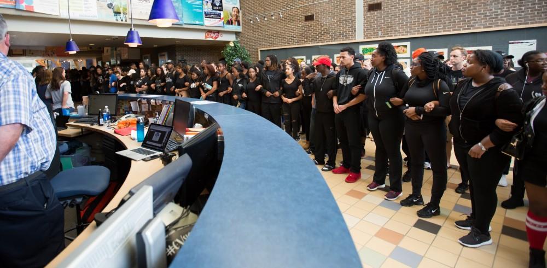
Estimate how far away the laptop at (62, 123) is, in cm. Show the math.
Endpoints: (60, 114), (60, 130)
Physical size ≈ 23.2 cm
Apparent size = 130 − 114 = 16 px
Focal length ≈ 310 px
Depth = focal length × physical size / apparent size = 310 × 23.2 / 16 = 449.5 cm
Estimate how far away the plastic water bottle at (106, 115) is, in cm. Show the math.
Endpoints: (105, 105), (107, 125)
Physical size ≈ 28.5 cm
Apparent size = √((107 − 105)² + (125 − 105)²) = 20 px
Depth = focal length × physical size / apparent size = 310 × 28.5 / 20 = 441.8 cm
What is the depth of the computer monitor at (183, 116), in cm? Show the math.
Endpoints: (185, 97), (181, 135)
Physical size ≈ 38.4 cm
Apparent size = √((185 − 181)² + (135 − 97)²) = 38 px
Depth = focal length × physical size / apparent size = 310 × 38.4 / 38 = 313.3 cm
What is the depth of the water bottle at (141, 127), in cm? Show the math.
Endpoints: (140, 116), (140, 142)
Physical size ≈ 26.8 cm
Apparent size = 142 − 116 = 26 px
Depth = focal length × physical size / apparent size = 310 × 26.8 / 26 = 319.5 cm
